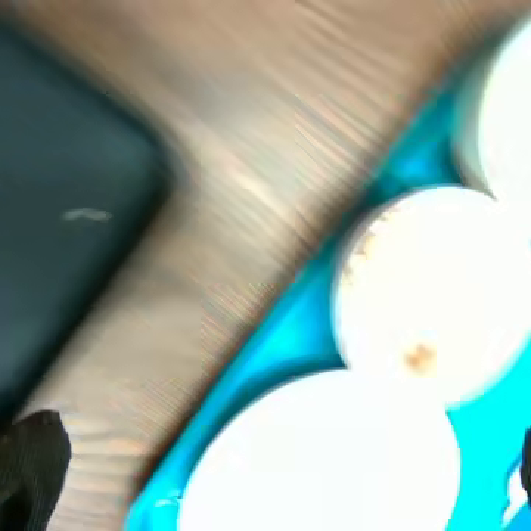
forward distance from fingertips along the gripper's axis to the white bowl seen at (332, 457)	15.5 cm.
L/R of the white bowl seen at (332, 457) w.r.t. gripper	Right.
